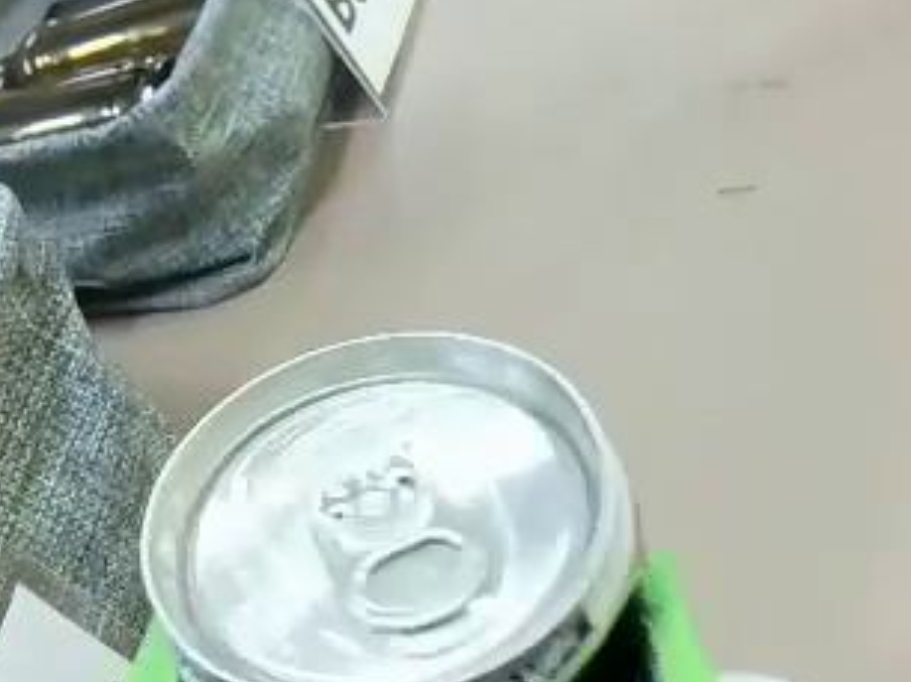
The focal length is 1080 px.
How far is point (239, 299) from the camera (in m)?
0.355
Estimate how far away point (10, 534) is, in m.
0.192
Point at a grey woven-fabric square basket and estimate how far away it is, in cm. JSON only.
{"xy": [168, 206], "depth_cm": 33.0}
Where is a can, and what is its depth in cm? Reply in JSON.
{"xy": [394, 549], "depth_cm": 11.3}
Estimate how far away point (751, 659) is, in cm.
22.2
